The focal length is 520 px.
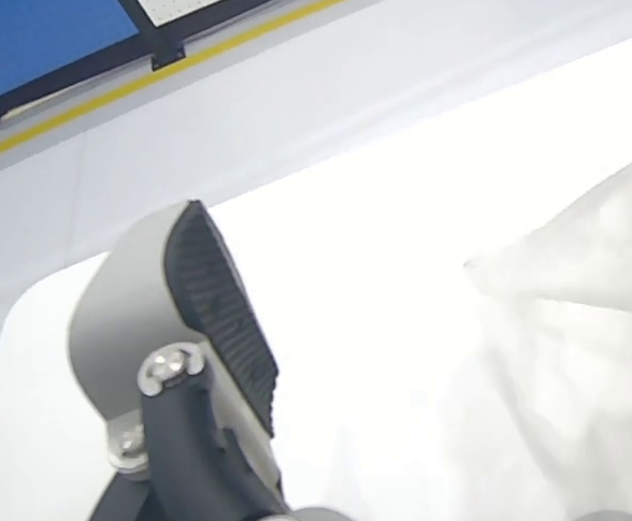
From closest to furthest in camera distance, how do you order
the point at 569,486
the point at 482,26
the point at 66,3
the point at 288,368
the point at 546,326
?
the point at 569,486, the point at 546,326, the point at 288,368, the point at 482,26, the point at 66,3

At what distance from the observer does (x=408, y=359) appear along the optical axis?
261 millimetres

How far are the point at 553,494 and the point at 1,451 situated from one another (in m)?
0.296

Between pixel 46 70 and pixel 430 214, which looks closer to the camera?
pixel 430 214

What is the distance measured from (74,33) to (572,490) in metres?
2.273

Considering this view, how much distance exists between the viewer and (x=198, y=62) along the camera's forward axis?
203.7 centimetres

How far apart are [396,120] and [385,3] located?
28.33 inches

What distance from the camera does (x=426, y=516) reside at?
0.216 m

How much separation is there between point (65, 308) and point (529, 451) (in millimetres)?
314

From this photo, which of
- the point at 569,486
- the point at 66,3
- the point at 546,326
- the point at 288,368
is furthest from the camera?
the point at 66,3

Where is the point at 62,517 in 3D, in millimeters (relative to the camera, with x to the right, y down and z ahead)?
(-121, 125, 291)

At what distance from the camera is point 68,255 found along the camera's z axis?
1.560m

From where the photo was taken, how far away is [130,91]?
6.808 ft

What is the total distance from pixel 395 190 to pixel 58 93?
7.378 feet

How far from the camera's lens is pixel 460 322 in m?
0.261

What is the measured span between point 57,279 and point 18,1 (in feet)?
6.368

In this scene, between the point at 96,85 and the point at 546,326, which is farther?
the point at 96,85

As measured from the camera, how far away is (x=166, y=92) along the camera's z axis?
1969 millimetres

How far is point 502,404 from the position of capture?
8.93 inches

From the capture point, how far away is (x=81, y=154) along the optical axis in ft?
6.240

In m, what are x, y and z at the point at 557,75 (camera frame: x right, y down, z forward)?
(0.174, -0.137, 0.342)

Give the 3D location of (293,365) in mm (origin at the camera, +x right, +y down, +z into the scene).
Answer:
(-11, 56, 288)

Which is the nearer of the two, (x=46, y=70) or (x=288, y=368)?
(x=288, y=368)
